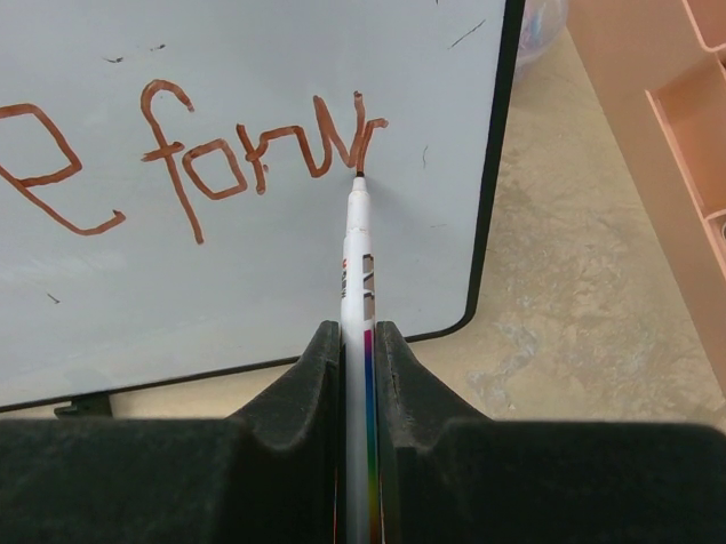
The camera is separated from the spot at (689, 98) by 28.7 cm.
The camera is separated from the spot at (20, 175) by 16.6 cm.
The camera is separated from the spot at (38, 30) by 13.3 cm.
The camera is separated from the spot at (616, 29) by 29.0 cm.
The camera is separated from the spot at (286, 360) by 27.3 cm.
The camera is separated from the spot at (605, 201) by 32.3 cm.
